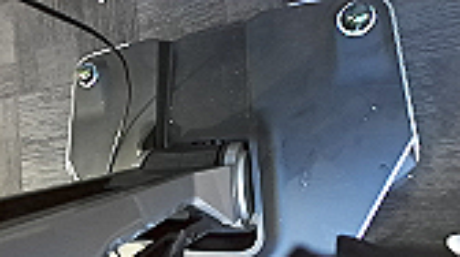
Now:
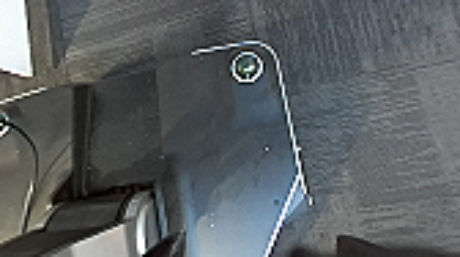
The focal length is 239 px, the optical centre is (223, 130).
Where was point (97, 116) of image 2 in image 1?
[179, 72]
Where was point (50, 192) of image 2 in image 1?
[138, 140]
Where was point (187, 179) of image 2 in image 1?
[279, 136]
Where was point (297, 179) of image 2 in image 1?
[410, 143]
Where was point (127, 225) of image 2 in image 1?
[230, 168]
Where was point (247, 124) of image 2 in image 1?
[352, 80]
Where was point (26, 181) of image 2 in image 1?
[111, 131]
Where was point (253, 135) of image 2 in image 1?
[358, 92]
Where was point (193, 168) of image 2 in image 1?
[285, 125]
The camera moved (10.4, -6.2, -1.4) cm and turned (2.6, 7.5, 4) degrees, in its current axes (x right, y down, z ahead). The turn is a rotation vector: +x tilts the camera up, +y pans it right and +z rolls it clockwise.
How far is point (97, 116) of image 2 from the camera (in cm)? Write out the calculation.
In image 1: (179, 72)
Lens distortion: small
With the camera's turn undone = (179, 72) rotated by (-2.6, -7.5, -4) degrees = (143, 86)
Parallax in x = 143 - 97 = 46 px
Pixels from centre = 143 - 223 = -80 px
Depth = (focal length * move right - pixels from centre * move ahead) / parallax = (239 * 10.4 - (-80) * (-1.4)) / 46 = (2485.6 - 112) / 46 = 2373.6 / 46 = 51.6 cm
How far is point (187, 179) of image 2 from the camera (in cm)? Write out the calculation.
In image 1: (279, 136)
Lens distortion: small
With the camera's turn undone = (279, 136) rotated by (-2.6, -7.5, -4) degrees = (248, 144)
Parallax in x = 248 - 187 = 61 px
Pixels from centre = 248 - 223 = 25 px
Depth = (focal length * move right - pixels from centre * move ahead) / parallax = (239 * 10.4 - 25 * (-1.4)) / 61 = (2485.6 - (-35)) / 61 = 2520.6 / 61 = 41.3 cm
